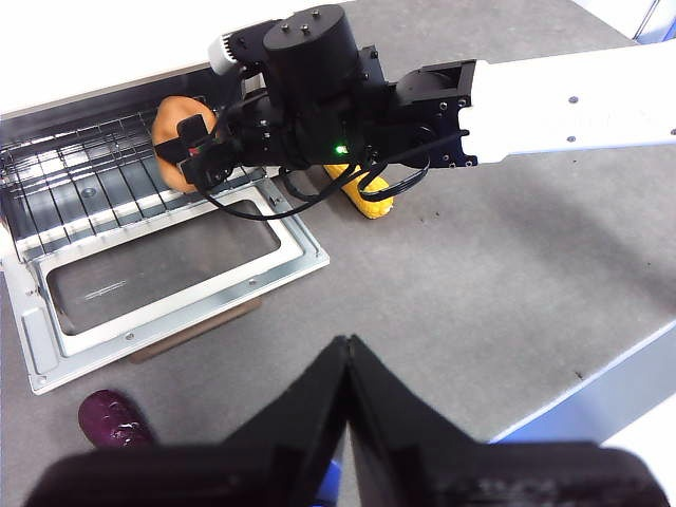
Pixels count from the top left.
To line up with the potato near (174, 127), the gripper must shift left.
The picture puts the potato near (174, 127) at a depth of 18.4 inches.
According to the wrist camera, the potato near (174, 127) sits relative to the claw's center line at 0.9 inches up.
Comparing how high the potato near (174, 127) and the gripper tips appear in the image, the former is higher.
